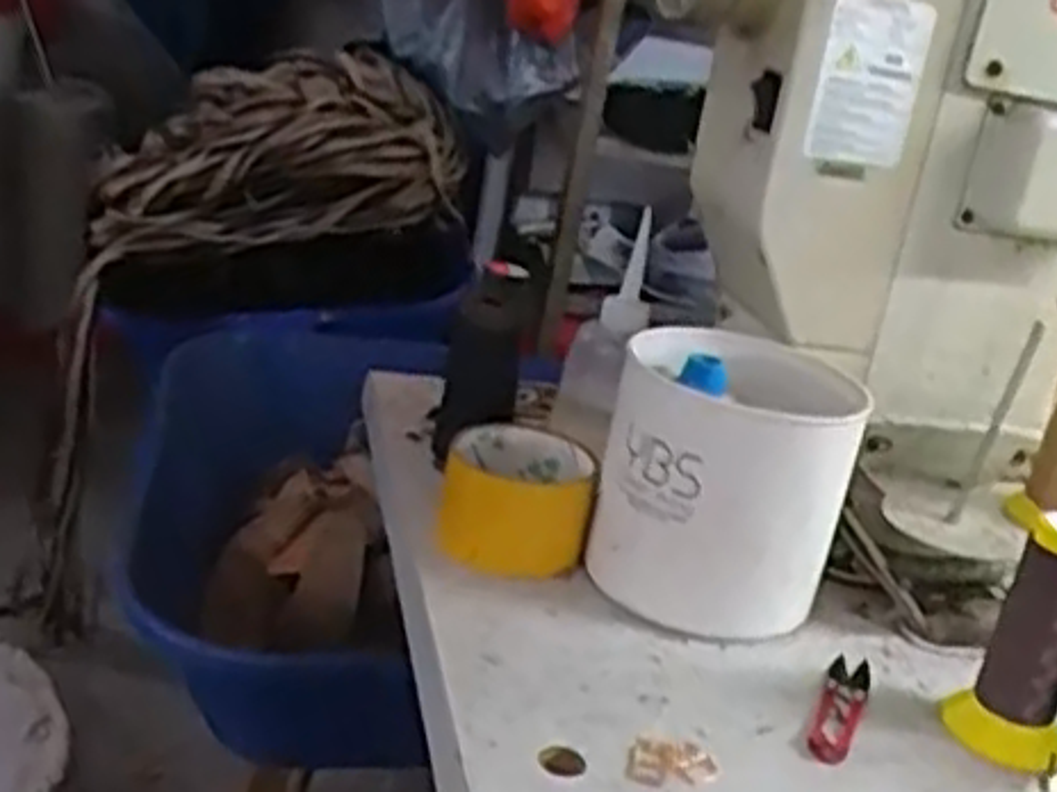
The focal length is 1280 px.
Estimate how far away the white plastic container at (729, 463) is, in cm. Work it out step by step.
Edges: (758, 336), (691, 633)
Physical span ≈ 17.1 cm
Apparent span = √((758 - 691)² + (633 - 336)²) = 304 px
Depth = focal length × physical span / apparent span = 1280 × 17.1 / 304 = 72.0 cm
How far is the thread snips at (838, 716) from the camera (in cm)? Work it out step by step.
Edges: (863, 659), (828, 764)
Physical span ≈ 5.4 cm
Apparent span = √((863 - 828)² + (764 - 659)²) = 111 px
Depth = focal length × physical span / apparent span = 1280 × 5.4 / 111 = 62.3 cm
